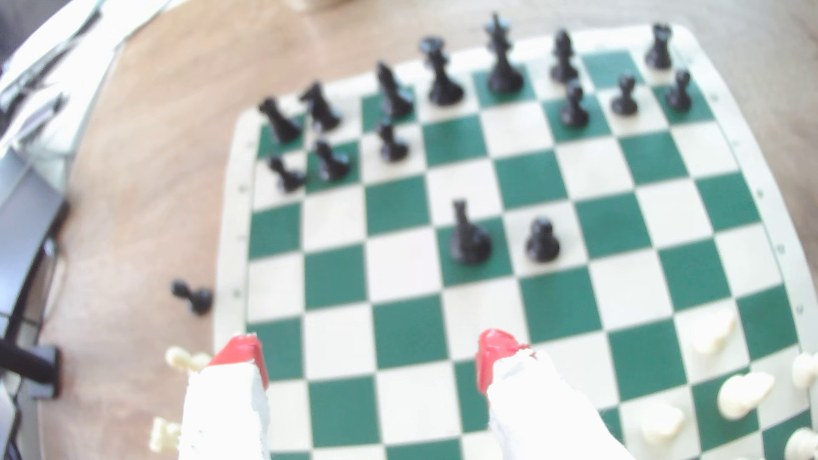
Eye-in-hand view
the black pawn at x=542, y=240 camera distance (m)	0.24
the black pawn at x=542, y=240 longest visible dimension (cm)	2
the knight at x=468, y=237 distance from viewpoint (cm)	24
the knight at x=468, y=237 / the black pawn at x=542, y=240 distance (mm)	34
